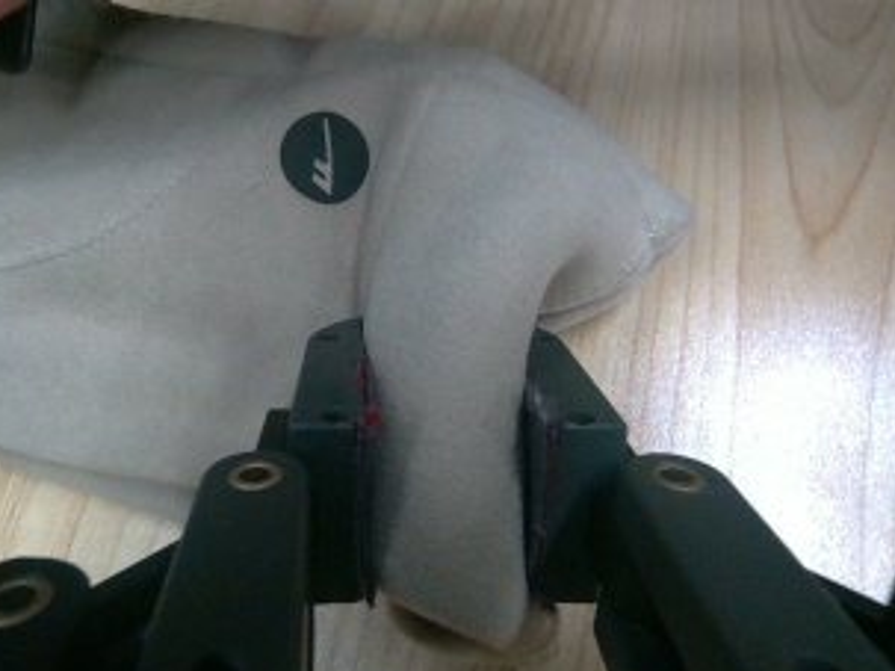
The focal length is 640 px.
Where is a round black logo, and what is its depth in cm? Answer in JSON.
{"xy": [323, 155], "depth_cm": 11.4}
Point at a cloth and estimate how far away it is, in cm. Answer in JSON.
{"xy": [196, 193], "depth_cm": 11.9}
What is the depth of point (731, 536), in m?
0.06
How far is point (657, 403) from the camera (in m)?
0.11
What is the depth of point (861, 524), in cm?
9.8
